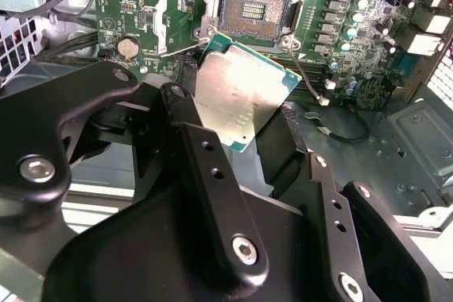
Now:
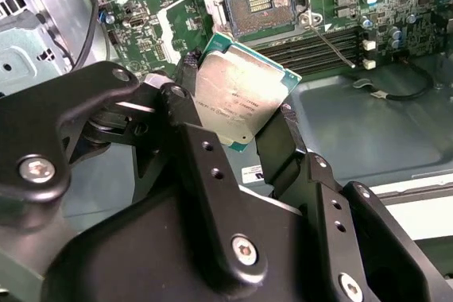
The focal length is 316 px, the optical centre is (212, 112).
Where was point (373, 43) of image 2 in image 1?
[333, 84]
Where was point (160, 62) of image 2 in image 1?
[137, 30]
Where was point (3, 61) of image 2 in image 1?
out of view
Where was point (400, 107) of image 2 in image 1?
[338, 147]
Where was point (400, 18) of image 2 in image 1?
[360, 71]
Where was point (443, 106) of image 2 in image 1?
[371, 157]
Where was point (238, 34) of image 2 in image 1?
[223, 32]
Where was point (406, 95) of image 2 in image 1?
[345, 138]
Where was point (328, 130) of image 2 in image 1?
hidden
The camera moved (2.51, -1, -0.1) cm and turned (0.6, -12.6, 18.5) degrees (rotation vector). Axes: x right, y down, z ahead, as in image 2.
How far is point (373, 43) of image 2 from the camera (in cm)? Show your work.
In image 1: (333, 84)
Lens distortion: small
Corrected for the turn = (333, 84) rotated by (-0.6, 12.6, -18.5) degrees = (403, 31)
Shift in x = 403 - 373 = 30 px
Pixels from centre = 403 - 212 = 191 px
Depth = (focal length * move right - pixels from centre * move ahead) / shift = (316 * 2.51 - 191 * (-0.1)) / 30 = (793.16 - (-19.1)) / 30 = 812.26 / 30 = 27.1 cm
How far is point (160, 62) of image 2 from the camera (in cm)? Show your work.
In image 1: (137, 30)
Lens distortion: small
Corrected for the turn = (137, 30) rotated by (-0.6, 12.6, -18.5) degrees = (186, 52)
Shift in x = 186 - 160 = 26 px
Pixels from centre = 186 - 212 = -26 px
Depth = (focal length * move right - pixels from centre * move ahead) / shift = (316 * 2.51 - (-26) * (-0.1)) / 26 = (793.16 - 2.6) / 26 = 790.56 / 26 = 30.4 cm
